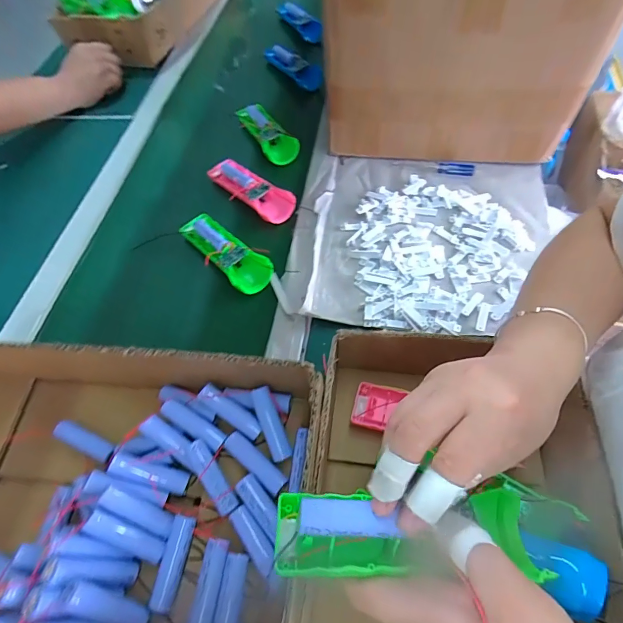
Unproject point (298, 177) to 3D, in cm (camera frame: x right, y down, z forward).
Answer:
(-2.5, -25.8, 74.6)

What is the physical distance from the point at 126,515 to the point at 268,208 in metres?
0.406

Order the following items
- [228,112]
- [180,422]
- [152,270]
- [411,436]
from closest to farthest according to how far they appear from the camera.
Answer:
[411,436]
[180,422]
[152,270]
[228,112]

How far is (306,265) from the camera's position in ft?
1.647

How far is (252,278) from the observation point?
0.493 meters

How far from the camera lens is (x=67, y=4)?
0.743 meters

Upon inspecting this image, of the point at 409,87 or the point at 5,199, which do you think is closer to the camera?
the point at 409,87

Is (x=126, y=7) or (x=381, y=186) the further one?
(x=126, y=7)

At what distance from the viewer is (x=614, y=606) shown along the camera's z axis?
237 mm

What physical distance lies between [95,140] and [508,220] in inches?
28.10

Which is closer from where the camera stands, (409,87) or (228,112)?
(409,87)

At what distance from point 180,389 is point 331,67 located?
1.418 feet

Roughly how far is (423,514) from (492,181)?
1.683 feet

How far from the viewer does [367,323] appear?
443 mm

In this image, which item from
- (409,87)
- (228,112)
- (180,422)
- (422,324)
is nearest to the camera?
(180,422)

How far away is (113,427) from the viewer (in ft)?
1.264

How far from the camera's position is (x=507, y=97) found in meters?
0.494

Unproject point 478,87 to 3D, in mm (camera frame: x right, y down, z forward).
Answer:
(216, -287, 490)

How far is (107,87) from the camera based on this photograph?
72.7 centimetres

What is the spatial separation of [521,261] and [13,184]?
0.811 metres

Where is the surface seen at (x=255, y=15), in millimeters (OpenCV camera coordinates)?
(-141, -751, 1006)

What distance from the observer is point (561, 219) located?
0.763 metres

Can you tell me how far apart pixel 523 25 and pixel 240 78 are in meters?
0.563
